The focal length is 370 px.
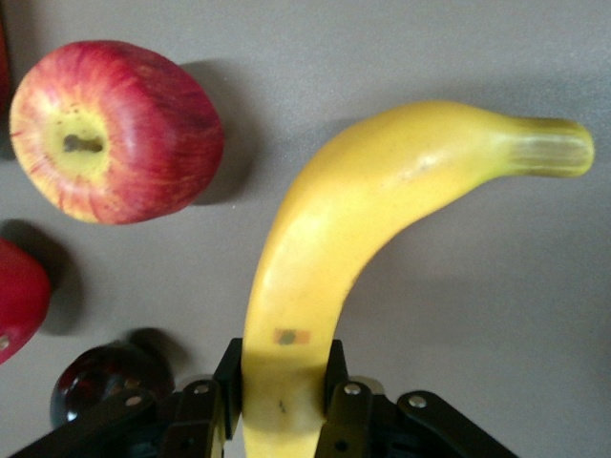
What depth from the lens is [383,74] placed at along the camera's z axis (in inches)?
6.27

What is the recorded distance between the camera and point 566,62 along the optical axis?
0.14m

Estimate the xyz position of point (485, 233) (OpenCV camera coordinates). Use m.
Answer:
(0.081, 0.000, 0.169)

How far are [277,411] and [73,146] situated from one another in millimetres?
116

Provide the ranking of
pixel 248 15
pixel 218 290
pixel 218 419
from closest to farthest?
pixel 218 419 < pixel 248 15 < pixel 218 290

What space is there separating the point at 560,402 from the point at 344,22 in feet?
0.69

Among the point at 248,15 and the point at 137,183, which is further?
the point at 248,15

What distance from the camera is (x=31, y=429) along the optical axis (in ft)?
0.90

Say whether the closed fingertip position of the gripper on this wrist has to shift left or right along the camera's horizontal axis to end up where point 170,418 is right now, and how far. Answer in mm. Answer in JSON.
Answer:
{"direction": "left", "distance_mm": 31}

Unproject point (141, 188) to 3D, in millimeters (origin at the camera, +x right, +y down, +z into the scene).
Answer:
(-58, -16, 128)

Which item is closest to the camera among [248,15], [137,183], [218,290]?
[137,183]

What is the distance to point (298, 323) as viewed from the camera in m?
0.12

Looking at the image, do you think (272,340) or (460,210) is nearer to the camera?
(272,340)

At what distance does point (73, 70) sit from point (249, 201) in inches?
3.58

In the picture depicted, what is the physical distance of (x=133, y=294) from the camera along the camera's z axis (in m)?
0.22

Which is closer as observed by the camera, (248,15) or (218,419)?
(218,419)

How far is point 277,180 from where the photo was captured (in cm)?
18.2

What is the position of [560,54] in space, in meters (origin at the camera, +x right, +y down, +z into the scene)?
(0.099, -0.070, 0.145)

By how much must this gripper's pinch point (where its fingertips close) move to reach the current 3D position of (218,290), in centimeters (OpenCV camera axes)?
(-4.0, -3.0, 4.2)

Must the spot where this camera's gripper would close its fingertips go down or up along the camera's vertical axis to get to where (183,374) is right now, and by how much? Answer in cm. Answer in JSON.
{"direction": "down", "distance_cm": 2.6}

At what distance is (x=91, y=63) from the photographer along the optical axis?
0.12 m

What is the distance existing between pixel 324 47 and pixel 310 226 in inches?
3.62

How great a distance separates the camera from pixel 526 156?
0.12 m

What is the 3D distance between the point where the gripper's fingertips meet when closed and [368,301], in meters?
0.06

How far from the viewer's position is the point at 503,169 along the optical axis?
0.12 m

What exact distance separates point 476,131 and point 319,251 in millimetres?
60

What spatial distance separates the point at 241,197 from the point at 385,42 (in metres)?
0.10
